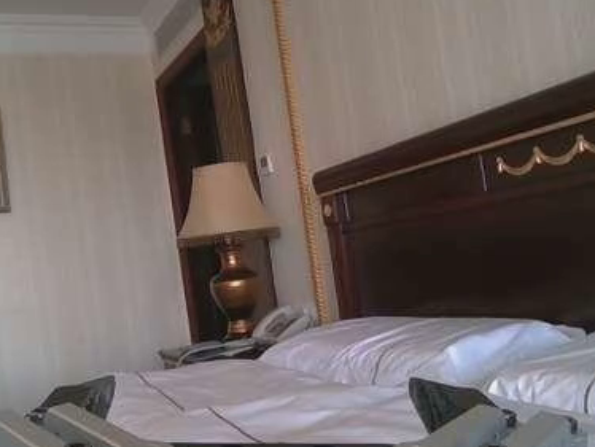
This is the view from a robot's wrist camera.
more distant: the surface at (353, 155) or the surface at (11, 101) = the surface at (11, 101)
camera range to the surface at (388, 53) = 1.98 m
est. distance the surface at (353, 155) to the surface at (264, 293) = 0.86 m
estimated depth of the surface at (169, 178) = 3.85 m
camera-to-surface at (594, 139) distance = 1.38 m
the surface at (264, 293) distance from viewpoint = 2.76 m
